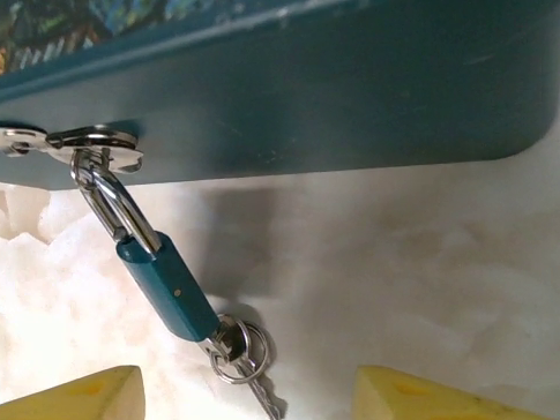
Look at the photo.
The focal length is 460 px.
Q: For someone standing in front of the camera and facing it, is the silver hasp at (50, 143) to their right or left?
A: right
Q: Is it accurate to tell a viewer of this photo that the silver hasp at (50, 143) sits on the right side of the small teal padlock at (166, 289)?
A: no
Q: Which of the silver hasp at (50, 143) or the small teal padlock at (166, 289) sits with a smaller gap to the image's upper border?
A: the silver hasp
